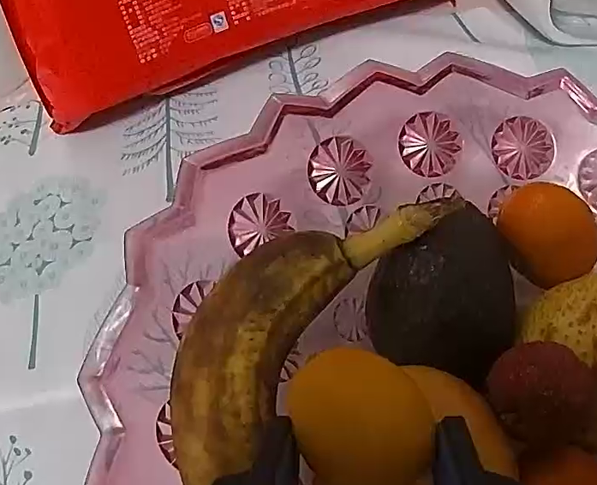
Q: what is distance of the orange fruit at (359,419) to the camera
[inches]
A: 4.0 in
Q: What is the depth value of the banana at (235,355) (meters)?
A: 0.151 m
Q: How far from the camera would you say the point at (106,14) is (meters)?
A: 0.271 m
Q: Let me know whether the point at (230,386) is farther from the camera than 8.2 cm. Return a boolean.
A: true
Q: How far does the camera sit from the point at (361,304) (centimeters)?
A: 19.6 cm
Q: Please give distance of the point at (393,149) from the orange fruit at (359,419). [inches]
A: 5.9 in
